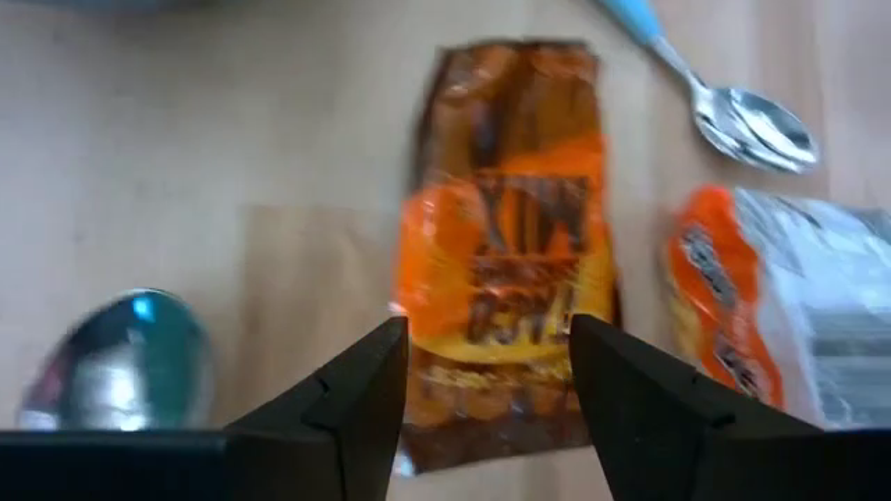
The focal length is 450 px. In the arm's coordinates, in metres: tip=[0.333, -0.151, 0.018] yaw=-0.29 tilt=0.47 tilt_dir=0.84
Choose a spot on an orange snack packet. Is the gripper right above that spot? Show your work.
Orange snack packet: at (506, 258)
Spot straight below the gripper: (476, 328)
Gap right in the image ≈ 0.007 m
Gap up in the image ≈ 0.019 m
Image right, in the arm's axes = (cos(yaw), sin(yaw)) = (cos(-0.29), sin(-0.29)) = (0.958, -0.286)
Image up, in the arm's axes = (-sin(yaw), cos(yaw)) = (0.286, 0.958)
Move = gap right × image right + gap up × image up = 0.007 × (0.958, -0.286) + 0.019 × (0.286, 0.958) = (0.012, 0.016) m
New position = tip + move = (0.333, -0.151) + (0.012, 0.016) = (0.345, -0.135) m
Length of the move = √(0.012² + 0.016²) = 0.02000 m
Lined up (within 0.02 m)? 0.02000 ≥ 0.02, so no
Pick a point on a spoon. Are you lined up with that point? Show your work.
Spoon: at (125, 377)
Spot straight below the gripper: (476, 328)
Gap right in the image ≈ -0.084 m
Gap up in the image ≈ -0.009 m
Image right, in the arm's axes = (cos(yaw), sin(yaw)) = (cos(-0.29), sin(-0.29)) = (0.958, -0.286)
Image up, in the arm's axes = (-sin(yaw), cos(yaw)) = (0.286, 0.958)
Move = gap right × image right + gap up × image up = -0.084 × (0.958, -0.286) + (-0.009) × (0.286, 0.958) = (-0.083, 0.015) m
New position = tip + move = (0.333, -0.151) + (-0.083, 0.015) = (0.250, -0.136) m
Length of the move = √((-0.083)² + 0.015²) = 0.084 m
Lined up (within 0.02 m)? 0.084 ≥ 0.02, so no
